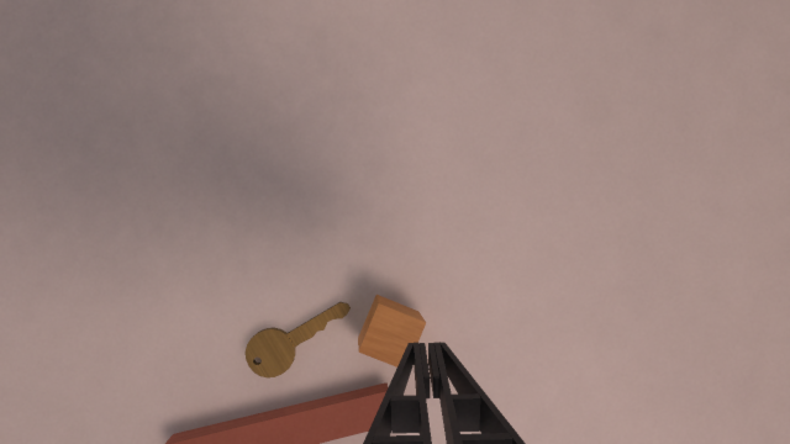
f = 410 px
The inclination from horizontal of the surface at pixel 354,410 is 0 degrees.
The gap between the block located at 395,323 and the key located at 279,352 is 1.0 cm.
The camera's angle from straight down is 5 degrees.
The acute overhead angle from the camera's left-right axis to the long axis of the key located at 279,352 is 39 degrees.
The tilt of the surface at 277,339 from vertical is 89 degrees.
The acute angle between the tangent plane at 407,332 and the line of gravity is 90 degrees.
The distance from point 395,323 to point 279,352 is 6.2 cm.
